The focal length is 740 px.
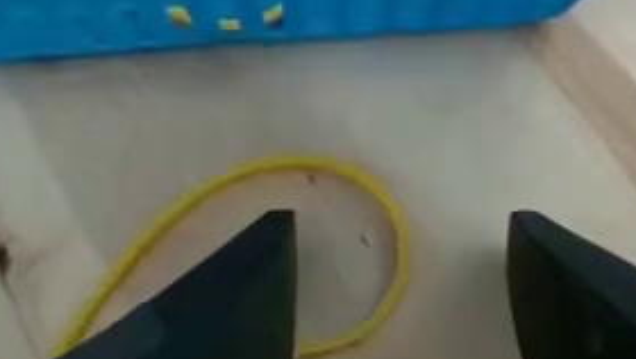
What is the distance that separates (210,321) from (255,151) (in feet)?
0.159

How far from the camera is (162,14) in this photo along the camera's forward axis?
106 millimetres

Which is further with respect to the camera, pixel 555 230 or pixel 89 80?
pixel 89 80

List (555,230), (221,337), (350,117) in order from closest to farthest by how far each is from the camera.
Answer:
(221,337), (555,230), (350,117)

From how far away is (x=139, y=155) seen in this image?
0.389 ft

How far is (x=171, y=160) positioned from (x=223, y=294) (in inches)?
1.73

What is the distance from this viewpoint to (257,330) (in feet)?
0.255

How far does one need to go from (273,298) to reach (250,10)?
4.3 cm

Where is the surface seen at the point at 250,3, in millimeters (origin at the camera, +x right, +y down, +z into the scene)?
(-10, -25, 103)

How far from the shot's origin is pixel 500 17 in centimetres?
11.5

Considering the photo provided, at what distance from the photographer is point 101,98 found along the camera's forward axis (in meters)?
0.122

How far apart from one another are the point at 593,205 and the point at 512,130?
0.056 ft

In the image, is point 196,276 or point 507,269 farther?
point 507,269

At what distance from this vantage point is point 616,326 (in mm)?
74

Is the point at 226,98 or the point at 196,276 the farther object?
the point at 226,98

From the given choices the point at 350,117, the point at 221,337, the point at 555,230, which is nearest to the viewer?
the point at 221,337

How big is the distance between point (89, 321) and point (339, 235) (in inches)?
1.52

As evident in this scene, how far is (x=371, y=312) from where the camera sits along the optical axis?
0.109 m

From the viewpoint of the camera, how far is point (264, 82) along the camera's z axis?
121 mm

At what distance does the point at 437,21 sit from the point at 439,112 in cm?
1.5

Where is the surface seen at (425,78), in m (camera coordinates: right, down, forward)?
(0.018, -0.017, 0.120)

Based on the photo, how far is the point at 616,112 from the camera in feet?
0.383

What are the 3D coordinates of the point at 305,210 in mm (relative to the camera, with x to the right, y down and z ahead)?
(-2, 5, 114)
